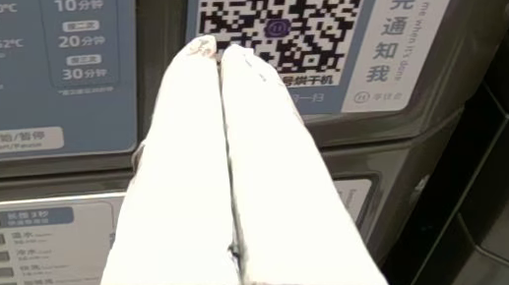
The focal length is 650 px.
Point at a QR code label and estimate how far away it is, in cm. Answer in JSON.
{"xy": [281, 7], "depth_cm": 23.3}
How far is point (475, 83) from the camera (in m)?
0.299
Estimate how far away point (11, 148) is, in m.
0.262
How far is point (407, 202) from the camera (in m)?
0.357
